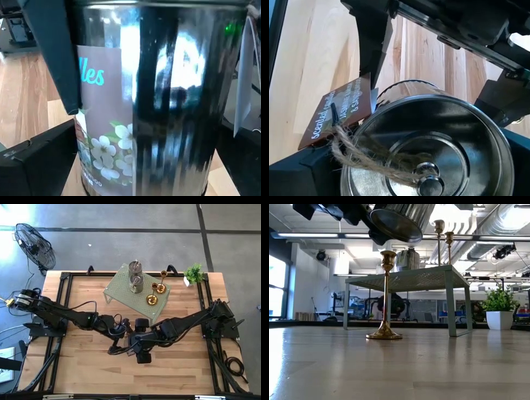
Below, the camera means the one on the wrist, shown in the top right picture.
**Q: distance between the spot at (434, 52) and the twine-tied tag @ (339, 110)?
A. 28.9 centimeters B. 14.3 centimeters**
A.

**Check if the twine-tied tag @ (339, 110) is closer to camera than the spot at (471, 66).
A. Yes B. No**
A.

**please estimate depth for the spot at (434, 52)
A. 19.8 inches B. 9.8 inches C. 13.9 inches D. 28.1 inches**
C.

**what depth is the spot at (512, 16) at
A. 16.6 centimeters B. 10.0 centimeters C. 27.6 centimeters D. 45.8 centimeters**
B.

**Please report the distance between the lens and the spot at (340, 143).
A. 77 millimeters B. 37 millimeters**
A.

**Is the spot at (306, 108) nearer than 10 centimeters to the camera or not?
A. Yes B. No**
B.

